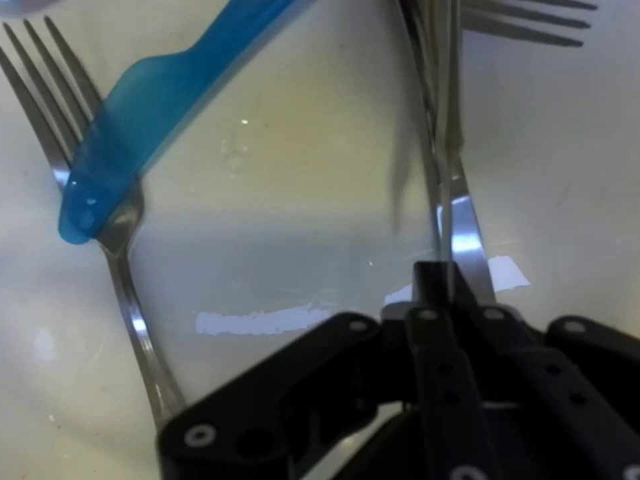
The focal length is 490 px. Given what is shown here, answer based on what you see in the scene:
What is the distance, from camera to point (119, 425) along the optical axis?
0.218m

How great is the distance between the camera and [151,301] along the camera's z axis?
0.666ft

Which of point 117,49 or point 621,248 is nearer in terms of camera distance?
point 117,49

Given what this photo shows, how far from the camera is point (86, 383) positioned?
0.210m

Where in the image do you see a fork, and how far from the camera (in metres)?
(126,227), 0.191 metres

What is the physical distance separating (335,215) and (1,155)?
12.3cm

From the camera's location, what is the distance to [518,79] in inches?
7.61

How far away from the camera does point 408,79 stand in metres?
0.188

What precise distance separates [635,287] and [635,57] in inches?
4.14

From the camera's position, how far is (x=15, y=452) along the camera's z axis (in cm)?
21.1

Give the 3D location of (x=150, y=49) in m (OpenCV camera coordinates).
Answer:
(-0.059, -0.067, 0.175)

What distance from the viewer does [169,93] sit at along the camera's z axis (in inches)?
6.88

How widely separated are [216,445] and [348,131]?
0.135 metres

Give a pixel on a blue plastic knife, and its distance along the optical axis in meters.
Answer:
(139, 127), 0.177 meters

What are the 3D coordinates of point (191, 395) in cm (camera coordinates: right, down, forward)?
(-5.6, 6.8, 21.8)

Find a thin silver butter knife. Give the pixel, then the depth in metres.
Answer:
(444,133), 0.194 metres

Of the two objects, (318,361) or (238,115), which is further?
(238,115)

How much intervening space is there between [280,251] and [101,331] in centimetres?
8.0

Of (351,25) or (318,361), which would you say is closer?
(318,361)

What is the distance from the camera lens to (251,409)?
9.3 cm
